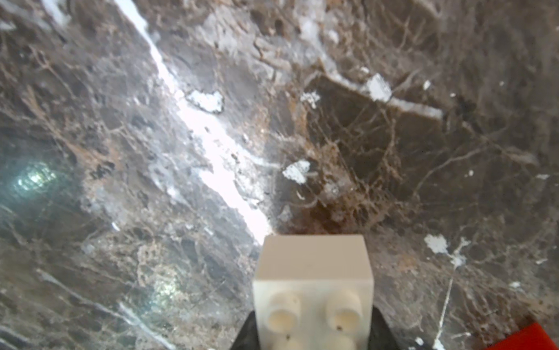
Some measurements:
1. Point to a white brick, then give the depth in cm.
[314, 264], 7.7 cm
